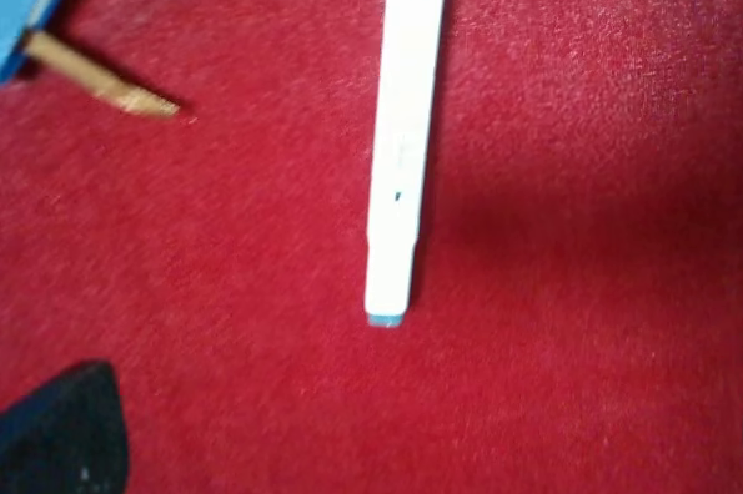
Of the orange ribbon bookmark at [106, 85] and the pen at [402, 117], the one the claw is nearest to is the pen.
